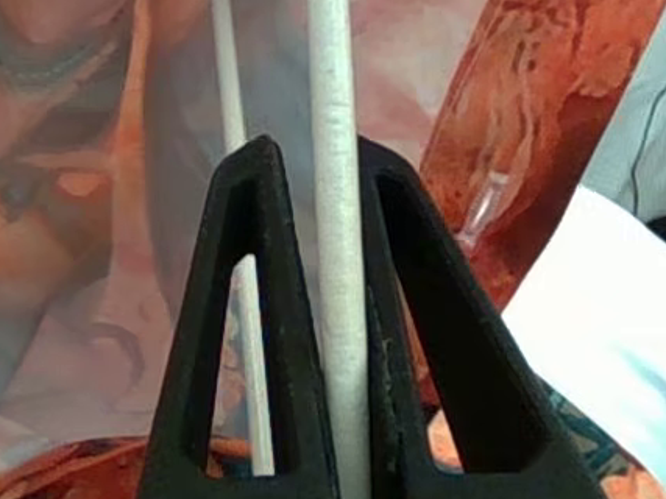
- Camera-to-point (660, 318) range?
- 609 mm.
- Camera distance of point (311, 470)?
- 84 mm.
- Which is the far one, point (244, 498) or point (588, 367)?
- Point (588, 367).
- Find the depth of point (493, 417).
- 94 mm.
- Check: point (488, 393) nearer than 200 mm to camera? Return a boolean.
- True
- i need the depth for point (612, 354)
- 555 mm.
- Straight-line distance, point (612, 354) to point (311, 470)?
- 496 mm.
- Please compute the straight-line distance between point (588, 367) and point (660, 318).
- 98 mm.
